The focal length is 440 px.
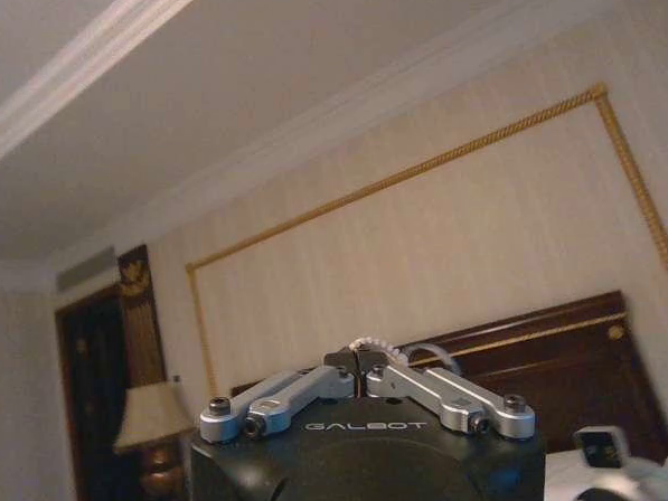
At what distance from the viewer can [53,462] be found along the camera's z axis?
318.4 cm

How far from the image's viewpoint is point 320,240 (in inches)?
93.19

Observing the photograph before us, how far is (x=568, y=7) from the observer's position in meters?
1.863

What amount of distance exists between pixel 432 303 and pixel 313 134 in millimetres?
1118

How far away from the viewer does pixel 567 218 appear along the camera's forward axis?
1.808 meters

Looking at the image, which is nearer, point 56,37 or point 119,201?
point 56,37

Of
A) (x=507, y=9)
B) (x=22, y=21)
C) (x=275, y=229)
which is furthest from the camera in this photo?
(x=275, y=229)

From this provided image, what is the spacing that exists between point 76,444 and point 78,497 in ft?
1.207

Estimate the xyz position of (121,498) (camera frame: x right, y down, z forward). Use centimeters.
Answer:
(-159.3, 185.8, 322.7)

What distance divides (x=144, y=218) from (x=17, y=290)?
1.299 meters

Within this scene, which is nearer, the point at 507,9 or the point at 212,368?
the point at 507,9

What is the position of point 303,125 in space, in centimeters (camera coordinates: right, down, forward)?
(-16.7, -68.9, 244.6)

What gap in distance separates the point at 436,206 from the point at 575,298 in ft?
2.302

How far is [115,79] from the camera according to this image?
1.807 m

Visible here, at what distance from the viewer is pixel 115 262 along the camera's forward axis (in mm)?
3192

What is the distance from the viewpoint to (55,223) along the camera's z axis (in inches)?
115.38

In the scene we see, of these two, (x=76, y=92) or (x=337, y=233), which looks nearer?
(x=76, y=92)

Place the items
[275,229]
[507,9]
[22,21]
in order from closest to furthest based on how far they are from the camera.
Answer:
1. [22,21]
2. [507,9]
3. [275,229]

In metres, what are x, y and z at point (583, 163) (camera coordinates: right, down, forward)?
(1.012, -0.352, 1.798)

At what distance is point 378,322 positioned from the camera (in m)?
2.163

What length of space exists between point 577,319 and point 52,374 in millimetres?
3642

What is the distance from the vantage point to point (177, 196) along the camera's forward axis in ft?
9.525

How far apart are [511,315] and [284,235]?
4.113 ft
